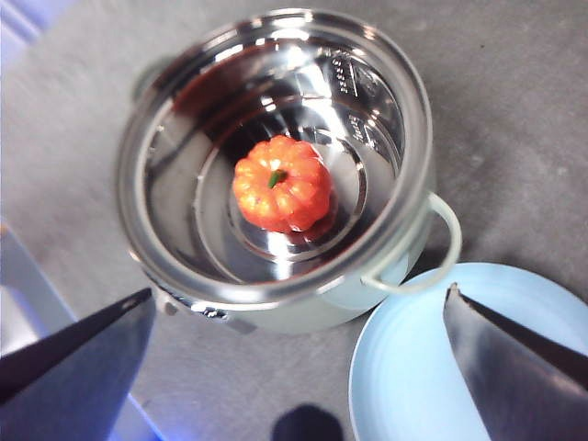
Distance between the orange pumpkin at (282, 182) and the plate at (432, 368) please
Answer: About 19.3 cm
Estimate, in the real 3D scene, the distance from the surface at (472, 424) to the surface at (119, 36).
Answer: About 61.0 cm
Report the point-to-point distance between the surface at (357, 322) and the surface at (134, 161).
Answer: About 22.8 cm
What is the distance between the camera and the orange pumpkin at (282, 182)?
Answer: About 30.9 cm
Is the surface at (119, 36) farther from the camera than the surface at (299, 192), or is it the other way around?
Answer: The surface at (119, 36)
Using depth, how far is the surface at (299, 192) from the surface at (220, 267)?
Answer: About 9.5 cm
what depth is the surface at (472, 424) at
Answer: About 31.8 cm
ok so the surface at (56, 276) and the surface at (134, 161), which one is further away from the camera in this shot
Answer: The surface at (56, 276)
